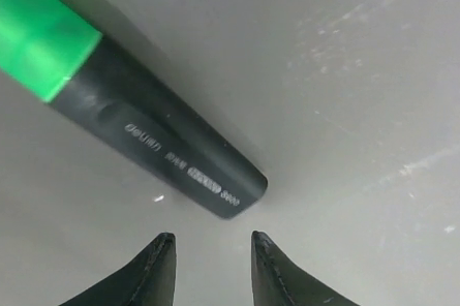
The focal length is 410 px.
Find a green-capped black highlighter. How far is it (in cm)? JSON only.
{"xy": [95, 95], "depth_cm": 11.0}
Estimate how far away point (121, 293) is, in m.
0.088
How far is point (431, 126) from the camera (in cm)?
13.3
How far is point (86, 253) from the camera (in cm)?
18.1
